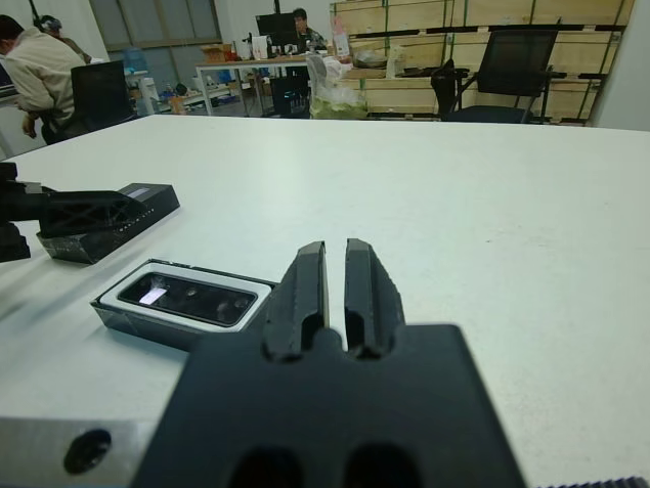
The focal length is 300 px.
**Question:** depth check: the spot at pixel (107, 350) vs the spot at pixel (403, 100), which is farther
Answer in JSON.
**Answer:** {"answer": "spot at pixel (403, 100)"}

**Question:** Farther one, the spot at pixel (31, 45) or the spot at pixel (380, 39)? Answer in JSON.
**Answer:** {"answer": "spot at pixel (380, 39)"}

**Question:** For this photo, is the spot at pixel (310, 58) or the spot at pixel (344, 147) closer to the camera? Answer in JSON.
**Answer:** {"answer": "spot at pixel (344, 147)"}

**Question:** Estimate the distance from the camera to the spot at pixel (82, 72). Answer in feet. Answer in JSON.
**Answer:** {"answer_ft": 5.4}

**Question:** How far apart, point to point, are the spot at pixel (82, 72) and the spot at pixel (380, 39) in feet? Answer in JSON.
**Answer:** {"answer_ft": 6.9}

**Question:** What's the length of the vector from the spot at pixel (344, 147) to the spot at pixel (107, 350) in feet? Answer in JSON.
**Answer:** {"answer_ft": 1.4}

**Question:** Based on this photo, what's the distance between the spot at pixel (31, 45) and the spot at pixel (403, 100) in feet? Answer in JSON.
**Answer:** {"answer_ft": 7.7}

